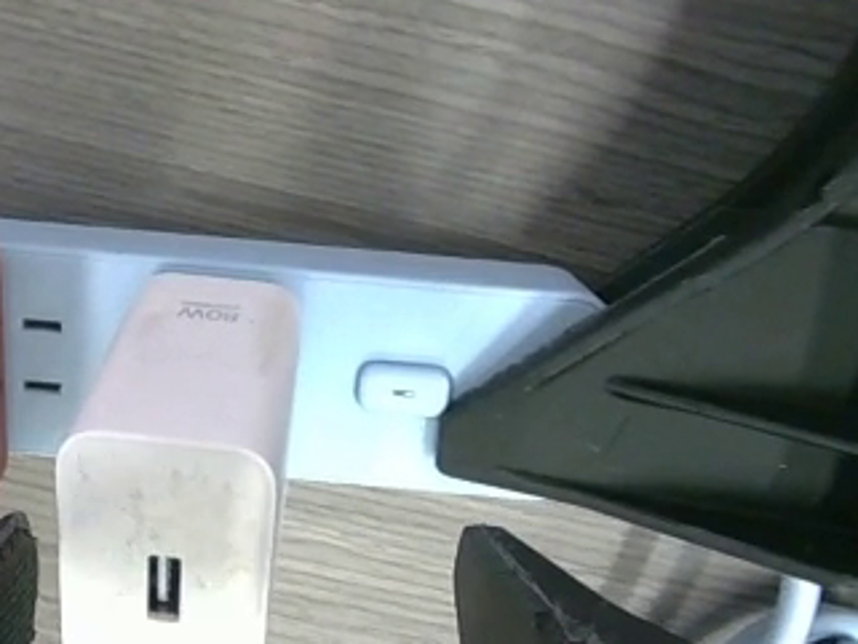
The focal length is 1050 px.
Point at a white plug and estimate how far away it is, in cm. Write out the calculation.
Pixel: (172, 463)
Edges: (57, 483), (280, 507)
Span in the image = √((280 − 57)² + (507 − 483)²) = 224 px
Physical span ≈ 3.2 cm
Depth = focal length × physical span ÷ span in the image = 1050 × 3.2 ÷ 224 = 15.0 cm
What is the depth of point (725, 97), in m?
0.221
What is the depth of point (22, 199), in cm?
22.6
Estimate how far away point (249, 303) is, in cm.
18.4
